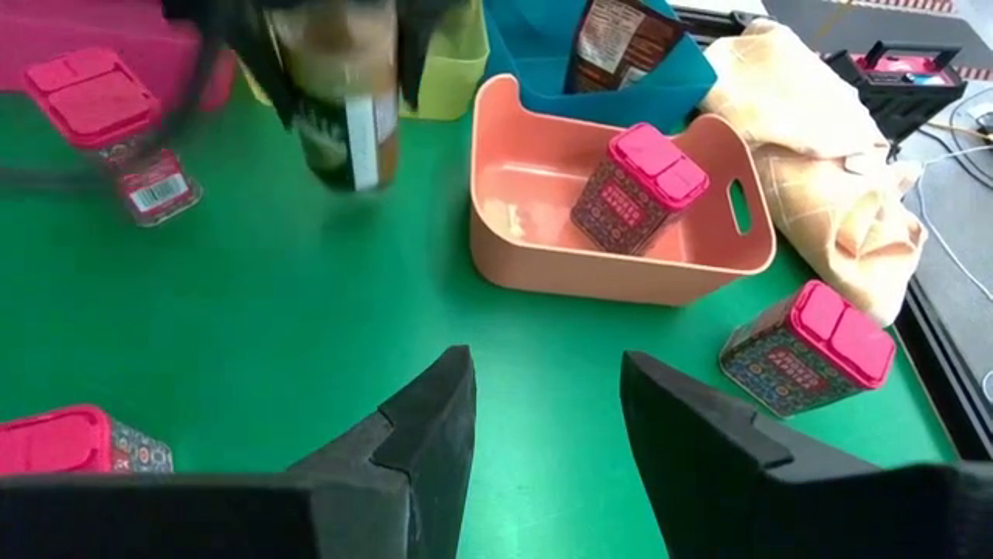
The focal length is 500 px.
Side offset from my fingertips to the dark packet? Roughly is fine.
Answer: Right by 88 mm
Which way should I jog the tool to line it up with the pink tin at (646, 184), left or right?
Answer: Right
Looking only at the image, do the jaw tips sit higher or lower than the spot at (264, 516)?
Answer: Higher
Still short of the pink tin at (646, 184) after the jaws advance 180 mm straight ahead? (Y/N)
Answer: Y
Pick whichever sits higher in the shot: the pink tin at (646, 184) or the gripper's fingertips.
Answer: The pink tin at (646, 184)
